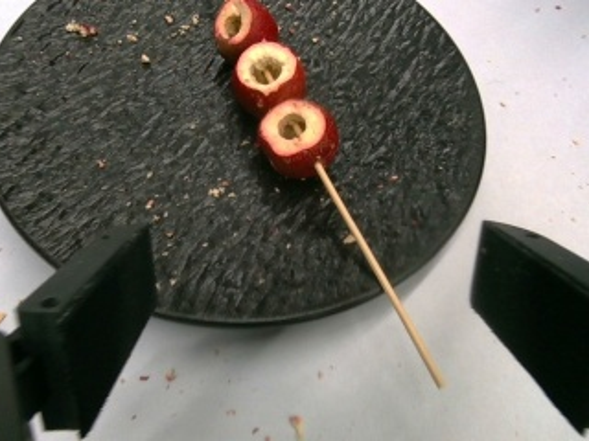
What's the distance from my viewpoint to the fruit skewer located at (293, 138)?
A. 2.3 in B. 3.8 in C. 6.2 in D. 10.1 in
C. 6.2 in

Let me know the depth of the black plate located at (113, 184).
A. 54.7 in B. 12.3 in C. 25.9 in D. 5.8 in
D. 5.8 in

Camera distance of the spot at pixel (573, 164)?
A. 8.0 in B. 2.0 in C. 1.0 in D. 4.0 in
A. 8.0 in

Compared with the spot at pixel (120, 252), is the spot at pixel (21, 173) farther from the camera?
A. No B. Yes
B. Yes

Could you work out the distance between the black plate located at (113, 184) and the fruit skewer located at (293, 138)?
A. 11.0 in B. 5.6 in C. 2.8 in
C. 2.8 in

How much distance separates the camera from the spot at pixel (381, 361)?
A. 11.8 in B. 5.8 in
B. 5.8 in

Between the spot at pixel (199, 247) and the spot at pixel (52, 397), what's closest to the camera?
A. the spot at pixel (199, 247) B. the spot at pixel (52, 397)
B. the spot at pixel (52, 397)

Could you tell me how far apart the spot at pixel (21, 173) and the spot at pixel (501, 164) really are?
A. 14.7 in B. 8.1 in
B. 8.1 in

